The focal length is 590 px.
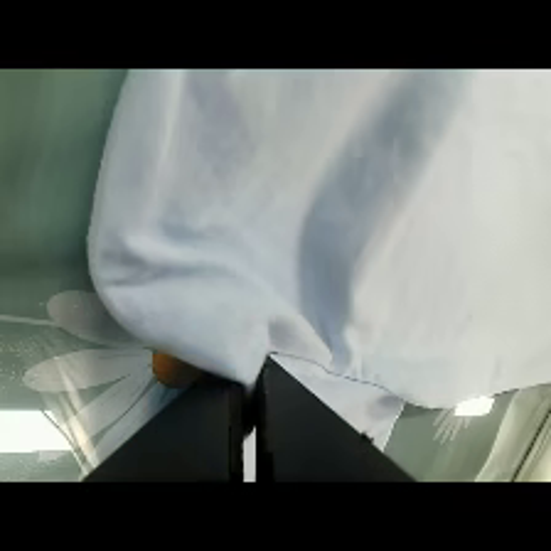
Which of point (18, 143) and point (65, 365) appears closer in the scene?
point (18, 143)

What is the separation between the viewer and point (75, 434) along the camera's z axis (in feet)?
0.60

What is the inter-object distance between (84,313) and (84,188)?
0.04 meters

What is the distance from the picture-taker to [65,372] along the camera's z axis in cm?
17.3

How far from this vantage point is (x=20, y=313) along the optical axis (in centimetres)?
15.6

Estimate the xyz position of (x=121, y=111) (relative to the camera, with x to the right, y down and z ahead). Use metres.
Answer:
(-0.034, -0.044, 0.151)

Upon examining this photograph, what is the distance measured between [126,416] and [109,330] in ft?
0.12

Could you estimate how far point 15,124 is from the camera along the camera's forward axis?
137mm

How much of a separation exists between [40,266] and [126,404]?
0.06m

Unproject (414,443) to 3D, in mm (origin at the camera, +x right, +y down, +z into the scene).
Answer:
(111, 112, 415)

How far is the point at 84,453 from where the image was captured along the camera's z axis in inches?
7.47

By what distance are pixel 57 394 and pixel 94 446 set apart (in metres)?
0.03

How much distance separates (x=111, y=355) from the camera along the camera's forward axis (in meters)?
0.18

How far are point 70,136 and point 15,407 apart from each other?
0.250ft

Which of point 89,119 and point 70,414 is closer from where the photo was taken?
point 89,119

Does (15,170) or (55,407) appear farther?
(55,407)

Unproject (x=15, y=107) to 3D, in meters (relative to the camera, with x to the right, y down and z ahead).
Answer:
(-0.055, -0.041, 0.135)

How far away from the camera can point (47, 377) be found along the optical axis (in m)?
0.17

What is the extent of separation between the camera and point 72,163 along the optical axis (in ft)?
0.49

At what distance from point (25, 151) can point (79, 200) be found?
2.0cm

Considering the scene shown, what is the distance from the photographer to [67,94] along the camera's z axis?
143 mm
